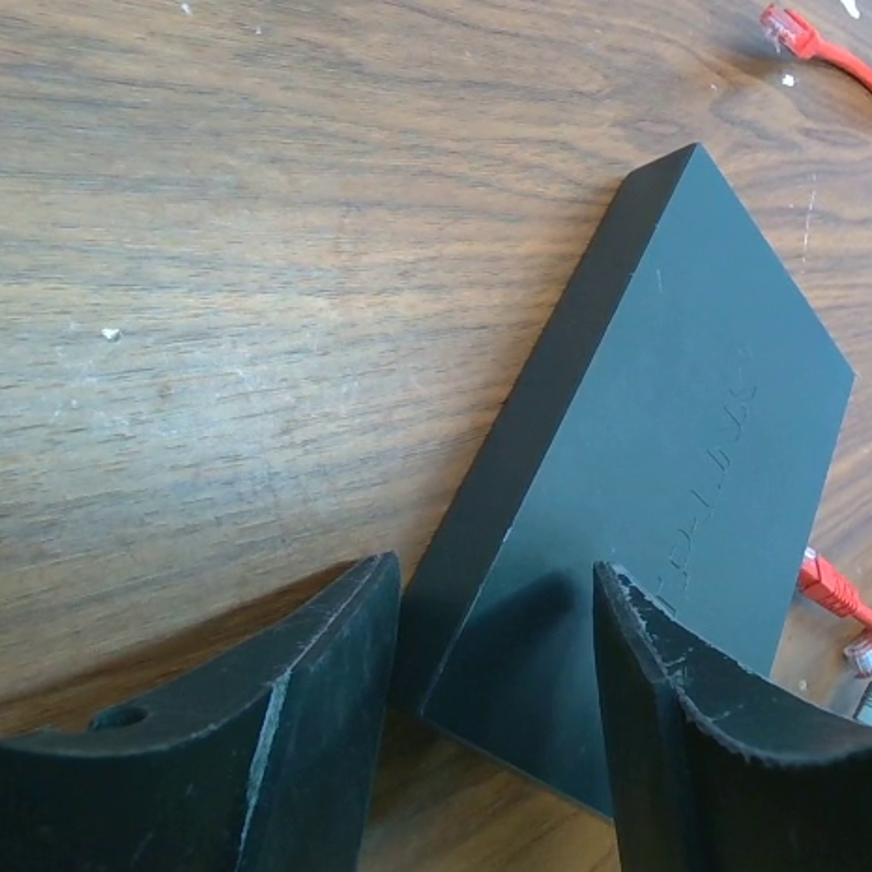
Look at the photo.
[INFO] gripper advance to level with the red plug located at (803, 36): 18.7 centimetres
